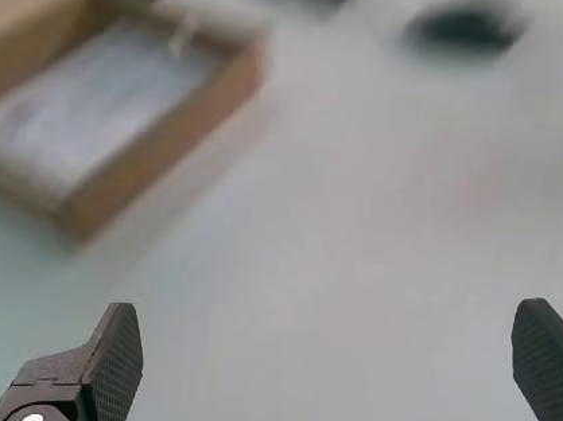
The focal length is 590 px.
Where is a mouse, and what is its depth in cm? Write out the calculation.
Position in the image: (470, 23)
Edges: (408, 23), (520, 23)
Size in the image = 520 - 408 = 112 px
Actual size: about 11.7 cm
Depth = focal length * actual size / size in the image = 590 * 11.7 / 112 = 61.6 cm
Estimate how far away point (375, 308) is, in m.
0.374
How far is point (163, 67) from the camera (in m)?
0.494
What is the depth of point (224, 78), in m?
0.449
